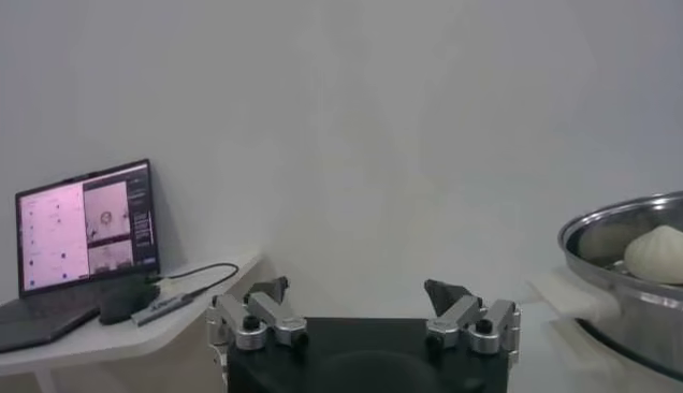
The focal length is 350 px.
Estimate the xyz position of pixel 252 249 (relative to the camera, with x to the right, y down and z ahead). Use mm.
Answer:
(-194, 116, 775)

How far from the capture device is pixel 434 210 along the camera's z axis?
0.692m

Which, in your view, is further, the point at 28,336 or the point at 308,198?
the point at 308,198

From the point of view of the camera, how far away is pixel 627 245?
431mm

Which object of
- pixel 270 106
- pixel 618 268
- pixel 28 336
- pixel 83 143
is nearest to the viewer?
pixel 618 268

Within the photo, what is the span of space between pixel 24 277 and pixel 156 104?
50.8 cm

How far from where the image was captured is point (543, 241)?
0.657 metres

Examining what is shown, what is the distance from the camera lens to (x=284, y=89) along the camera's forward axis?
2.395 ft

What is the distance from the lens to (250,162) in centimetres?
75.9

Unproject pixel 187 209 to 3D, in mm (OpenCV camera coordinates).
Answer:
(-349, 30, 799)

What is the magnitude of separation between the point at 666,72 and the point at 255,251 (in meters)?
0.824

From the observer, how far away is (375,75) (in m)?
0.690

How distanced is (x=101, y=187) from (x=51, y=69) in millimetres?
316

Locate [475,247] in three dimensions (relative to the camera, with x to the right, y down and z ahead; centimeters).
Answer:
(26.0, 9.9, 68.3)

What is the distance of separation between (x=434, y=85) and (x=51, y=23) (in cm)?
89.4

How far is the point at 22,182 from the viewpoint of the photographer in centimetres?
88.6

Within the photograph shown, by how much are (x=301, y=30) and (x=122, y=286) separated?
1.911ft

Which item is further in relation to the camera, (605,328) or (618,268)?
(618,268)

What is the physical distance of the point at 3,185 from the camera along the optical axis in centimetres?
89.8

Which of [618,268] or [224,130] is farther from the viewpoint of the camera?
[224,130]

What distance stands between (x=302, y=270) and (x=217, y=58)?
0.486m

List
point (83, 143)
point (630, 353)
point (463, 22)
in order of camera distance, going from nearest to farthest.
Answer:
point (630, 353)
point (463, 22)
point (83, 143)

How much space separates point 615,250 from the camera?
17.05 inches
